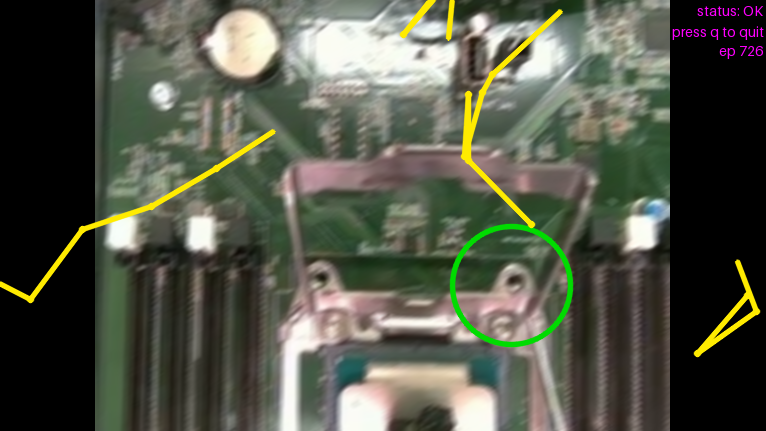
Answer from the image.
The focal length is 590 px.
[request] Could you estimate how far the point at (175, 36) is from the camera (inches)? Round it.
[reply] 7 inches
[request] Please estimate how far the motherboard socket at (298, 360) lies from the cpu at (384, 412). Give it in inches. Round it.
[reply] 1 inch
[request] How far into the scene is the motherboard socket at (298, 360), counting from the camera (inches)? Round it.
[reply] 7 inches
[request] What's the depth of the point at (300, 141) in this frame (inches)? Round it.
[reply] 7 inches
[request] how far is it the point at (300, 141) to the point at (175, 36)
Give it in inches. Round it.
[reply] 2 inches
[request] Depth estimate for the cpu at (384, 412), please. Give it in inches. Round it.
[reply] 6 inches
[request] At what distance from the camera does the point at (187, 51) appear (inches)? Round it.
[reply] 7 inches
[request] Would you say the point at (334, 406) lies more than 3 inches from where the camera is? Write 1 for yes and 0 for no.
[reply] 1
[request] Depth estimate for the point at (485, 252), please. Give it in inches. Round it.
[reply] 7 inches
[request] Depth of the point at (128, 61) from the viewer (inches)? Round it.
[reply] 7 inches
